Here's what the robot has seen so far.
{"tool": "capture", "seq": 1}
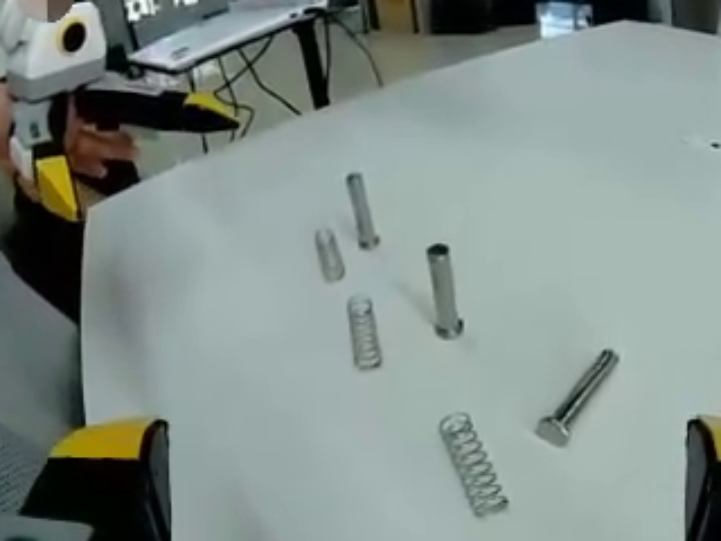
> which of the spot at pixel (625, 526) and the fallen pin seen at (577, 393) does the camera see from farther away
the fallen pin seen at (577, 393)
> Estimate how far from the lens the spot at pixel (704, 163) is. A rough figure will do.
16 inches
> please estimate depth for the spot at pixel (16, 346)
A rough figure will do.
12 inches
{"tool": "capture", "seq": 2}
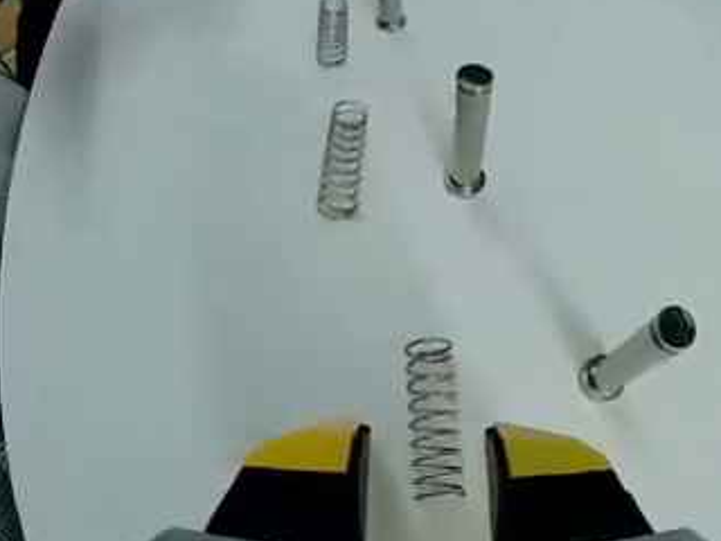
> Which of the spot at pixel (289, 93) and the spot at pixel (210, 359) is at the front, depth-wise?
the spot at pixel (210, 359)
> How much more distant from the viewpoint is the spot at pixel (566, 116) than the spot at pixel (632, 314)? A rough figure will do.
2 inches
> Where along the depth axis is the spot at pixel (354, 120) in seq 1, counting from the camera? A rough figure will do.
27 inches
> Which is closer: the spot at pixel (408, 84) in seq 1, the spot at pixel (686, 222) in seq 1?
the spot at pixel (686, 222) in seq 1
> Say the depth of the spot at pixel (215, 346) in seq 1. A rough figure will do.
13 inches
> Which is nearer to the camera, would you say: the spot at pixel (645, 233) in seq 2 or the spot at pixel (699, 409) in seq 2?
the spot at pixel (699, 409) in seq 2
